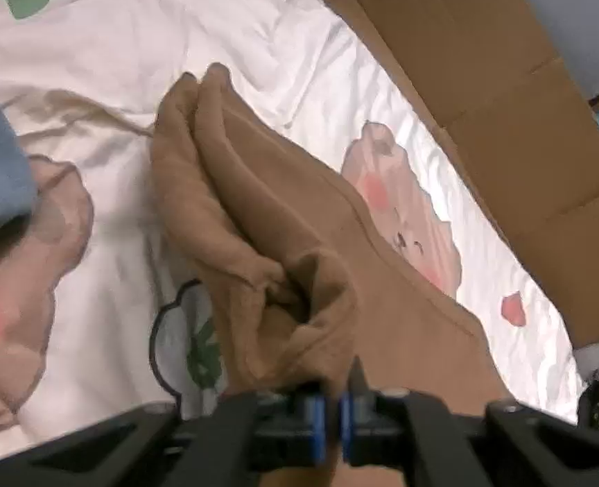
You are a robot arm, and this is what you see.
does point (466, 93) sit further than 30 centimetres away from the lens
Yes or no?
yes

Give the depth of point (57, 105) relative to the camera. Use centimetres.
approx. 27.2 centimetres

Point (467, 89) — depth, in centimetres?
approx. 70.2 centimetres

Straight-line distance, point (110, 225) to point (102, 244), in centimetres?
approx. 1.4 centimetres

